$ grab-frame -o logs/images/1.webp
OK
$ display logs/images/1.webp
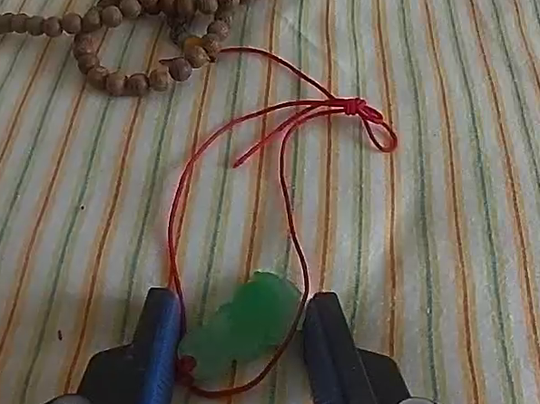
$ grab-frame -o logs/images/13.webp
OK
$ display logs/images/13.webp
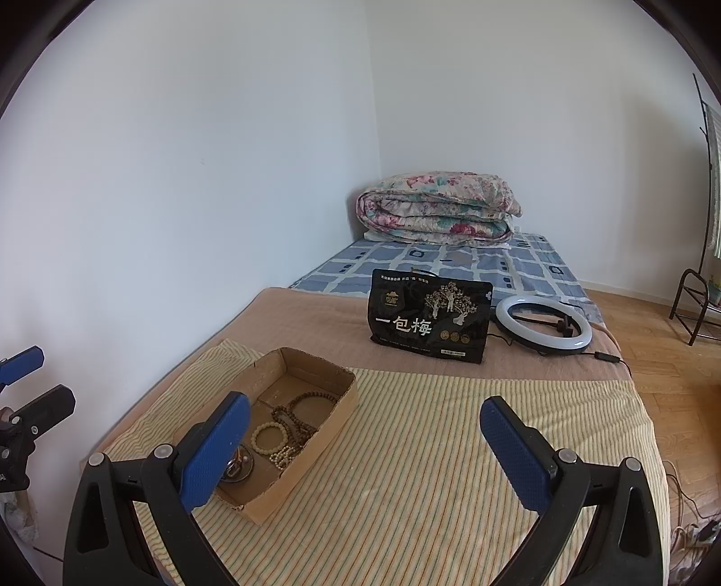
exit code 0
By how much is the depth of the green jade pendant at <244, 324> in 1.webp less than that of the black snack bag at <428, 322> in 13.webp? 387 mm
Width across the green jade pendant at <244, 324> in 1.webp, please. 17 mm
